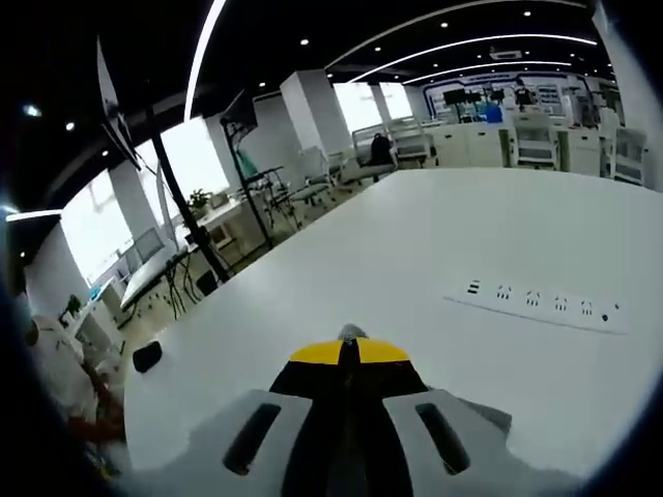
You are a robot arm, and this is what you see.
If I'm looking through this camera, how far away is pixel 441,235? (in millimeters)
Approximately 374mm.

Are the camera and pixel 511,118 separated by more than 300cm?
Nope.

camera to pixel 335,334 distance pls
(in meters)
Approximately 0.262m.

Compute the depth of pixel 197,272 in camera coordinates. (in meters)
Approximately 2.151m.

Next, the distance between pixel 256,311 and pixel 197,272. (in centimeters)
Approximately 239.0cm.

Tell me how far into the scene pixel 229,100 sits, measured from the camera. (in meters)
Approximately 3.582m.

